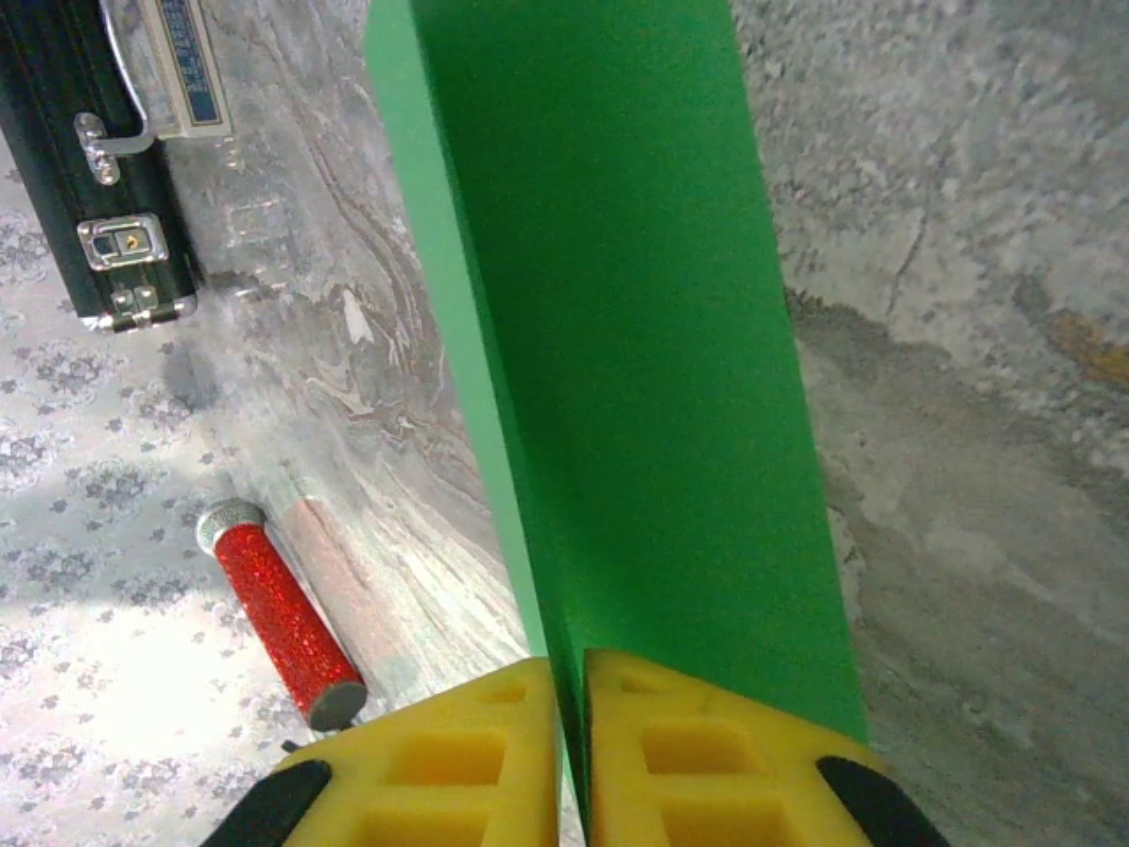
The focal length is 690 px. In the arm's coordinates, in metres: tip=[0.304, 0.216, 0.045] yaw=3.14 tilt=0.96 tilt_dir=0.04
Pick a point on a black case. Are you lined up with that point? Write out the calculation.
Black case: at (60, 74)
Spot straight below the gripper: (726, 597)
Offset right in the picture ≈ -0.426 m
Offset up in the picture ≈ 0.080 m
Picture right, in the arm's axes = (cos(yaw), sin(yaw)) = (cos(3.14), sin(3.14)) = (-1.000, 0.002)
Picture up, in the arm's axes = (-sin(yaw), cos(yaw)) = (-0.002, -1.000)
Move = offset right × picture right + offset up × picture up = -0.426 × (-1.000, 0.002) + 0.080 × (-0.002, -1.000) = (0.426, -0.081) m
Goal = tip + move = (0.304, 0.216) + (0.426, -0.081) = (0.730, 0.135) m
Distance to move = √(0.426² + (-0.081)²) = 0.434 m
Lined up (within 0.02 m)? 0.434 ≥ 0.02, so no
